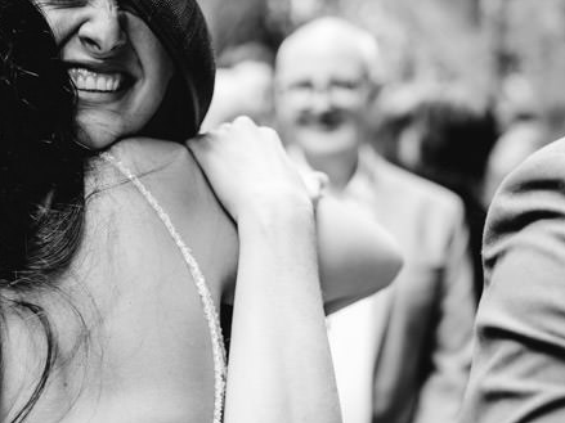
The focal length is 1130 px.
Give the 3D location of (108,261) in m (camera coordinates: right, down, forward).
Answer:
(-0.22, 0.06, 1.45)

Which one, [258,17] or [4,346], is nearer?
[4,346]

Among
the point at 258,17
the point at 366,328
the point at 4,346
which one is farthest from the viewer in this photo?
the point at 258,17

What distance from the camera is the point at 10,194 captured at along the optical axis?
1.40m

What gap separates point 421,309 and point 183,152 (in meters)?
1.75

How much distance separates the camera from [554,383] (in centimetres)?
104

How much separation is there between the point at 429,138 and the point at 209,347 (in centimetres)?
334

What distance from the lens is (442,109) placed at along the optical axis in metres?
4.69

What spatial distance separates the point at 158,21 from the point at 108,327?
1.38 ft

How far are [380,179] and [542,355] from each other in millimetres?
2489

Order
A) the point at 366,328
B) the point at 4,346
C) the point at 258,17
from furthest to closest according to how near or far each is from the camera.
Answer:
the point at 258,17
the point at 366,328
the point at 4,346

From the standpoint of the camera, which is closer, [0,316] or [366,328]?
[0,316]

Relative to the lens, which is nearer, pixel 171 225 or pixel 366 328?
pixel 171 225

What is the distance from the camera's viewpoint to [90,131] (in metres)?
1.54

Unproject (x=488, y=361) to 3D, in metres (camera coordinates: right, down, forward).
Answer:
(0.19, 0.14, 1.10)

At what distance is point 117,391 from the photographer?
1.41 meters

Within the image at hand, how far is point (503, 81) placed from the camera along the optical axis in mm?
10731

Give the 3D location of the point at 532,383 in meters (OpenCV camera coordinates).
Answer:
(0.22, 0.15, 1.05)

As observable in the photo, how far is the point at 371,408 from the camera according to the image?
125 inches

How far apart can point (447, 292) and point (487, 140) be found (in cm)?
163

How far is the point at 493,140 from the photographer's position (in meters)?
4.92

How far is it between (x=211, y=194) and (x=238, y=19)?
22.0ft

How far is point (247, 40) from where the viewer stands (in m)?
8.48
